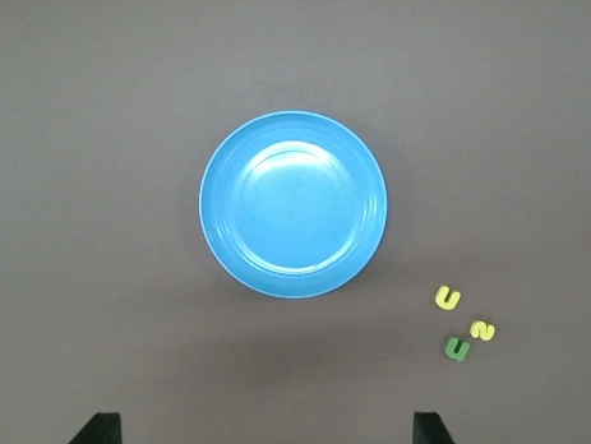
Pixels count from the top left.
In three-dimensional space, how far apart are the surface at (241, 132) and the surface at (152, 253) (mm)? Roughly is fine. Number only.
170
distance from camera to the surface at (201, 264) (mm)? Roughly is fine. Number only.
555
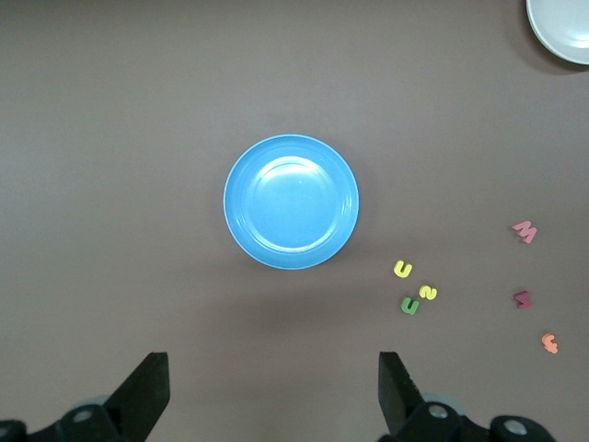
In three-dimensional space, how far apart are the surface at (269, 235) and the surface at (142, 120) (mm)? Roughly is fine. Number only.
257
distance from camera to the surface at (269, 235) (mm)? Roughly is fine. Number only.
545
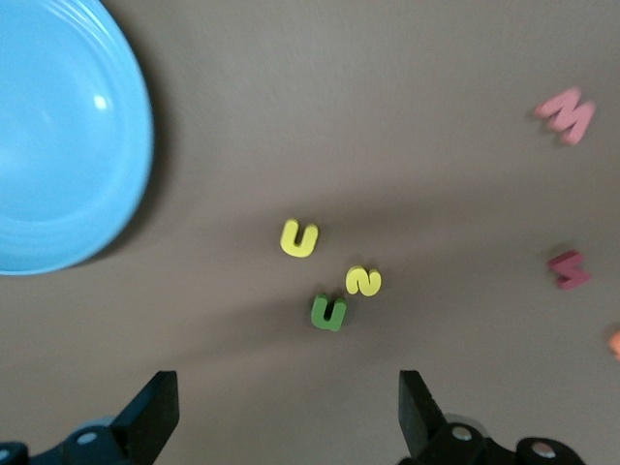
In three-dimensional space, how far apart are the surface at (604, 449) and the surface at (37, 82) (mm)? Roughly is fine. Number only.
510
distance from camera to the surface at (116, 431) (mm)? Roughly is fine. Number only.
112
